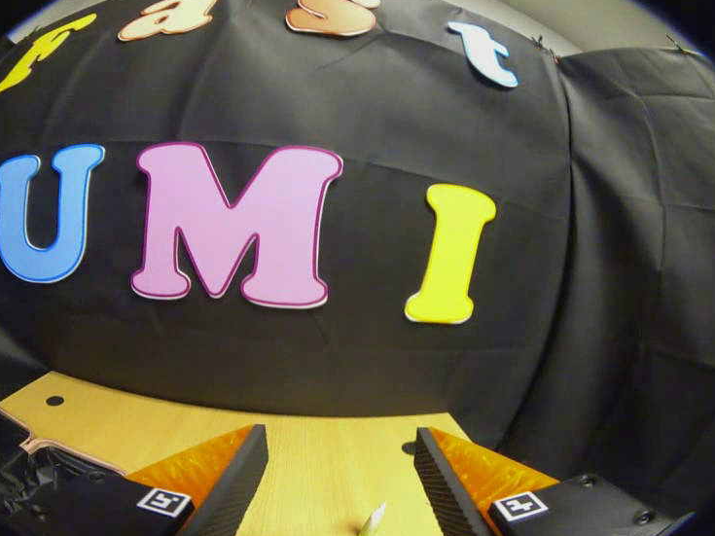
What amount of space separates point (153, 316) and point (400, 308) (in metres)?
0.485

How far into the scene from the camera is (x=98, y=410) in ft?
1.495

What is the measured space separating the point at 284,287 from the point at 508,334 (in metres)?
0.520

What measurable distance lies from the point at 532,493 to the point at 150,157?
674 millimetres

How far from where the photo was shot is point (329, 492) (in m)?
0.392

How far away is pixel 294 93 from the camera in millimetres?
501

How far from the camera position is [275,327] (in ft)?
1.802

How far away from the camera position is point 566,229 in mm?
671

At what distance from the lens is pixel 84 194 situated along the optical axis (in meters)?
0.419

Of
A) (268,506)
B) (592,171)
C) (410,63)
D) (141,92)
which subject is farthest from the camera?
(592,171)

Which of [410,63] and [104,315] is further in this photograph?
[410,63]

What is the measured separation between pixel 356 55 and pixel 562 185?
1.985 feet

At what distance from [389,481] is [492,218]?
2.035 ft

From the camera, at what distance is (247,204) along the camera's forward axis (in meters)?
0.505

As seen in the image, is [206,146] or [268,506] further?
[206,146]

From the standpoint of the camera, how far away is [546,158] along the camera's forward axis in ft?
2.091

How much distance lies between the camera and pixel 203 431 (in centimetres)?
50.6

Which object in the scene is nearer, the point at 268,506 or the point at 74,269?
the point at 268,506

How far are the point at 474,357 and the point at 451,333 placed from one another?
0.340 ft

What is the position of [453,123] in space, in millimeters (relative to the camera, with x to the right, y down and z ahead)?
(206, -349, 571)

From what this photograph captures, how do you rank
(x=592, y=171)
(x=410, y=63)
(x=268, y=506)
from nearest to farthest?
(x=268, y=506) → (x=410, y=63) → (x=592, y=171)

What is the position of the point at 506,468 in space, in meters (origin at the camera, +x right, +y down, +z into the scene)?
(0.059, 0.084, 0.085)

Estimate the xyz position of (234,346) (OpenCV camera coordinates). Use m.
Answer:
(-0.234, 0.169, 0.544)
